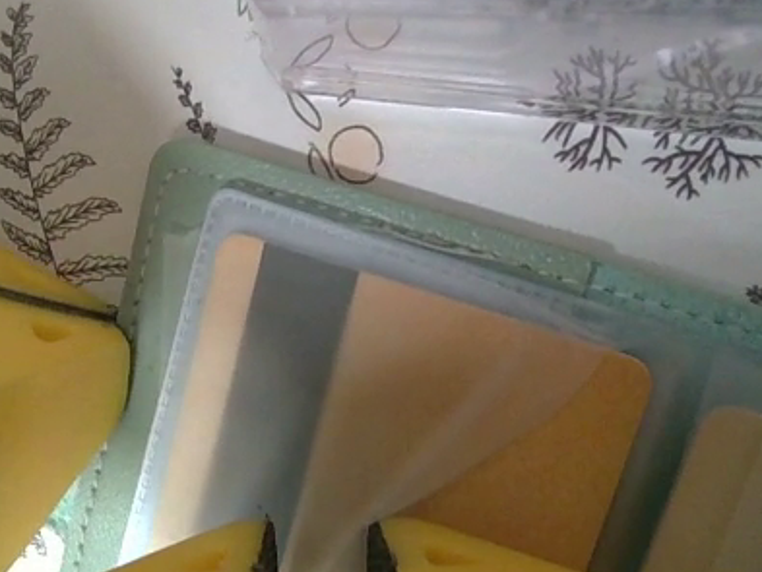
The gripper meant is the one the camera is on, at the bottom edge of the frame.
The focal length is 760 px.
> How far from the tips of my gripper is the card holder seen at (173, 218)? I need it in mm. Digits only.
49
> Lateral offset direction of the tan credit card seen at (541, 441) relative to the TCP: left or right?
right
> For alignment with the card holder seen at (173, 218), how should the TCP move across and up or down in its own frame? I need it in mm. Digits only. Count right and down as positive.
-21, -33
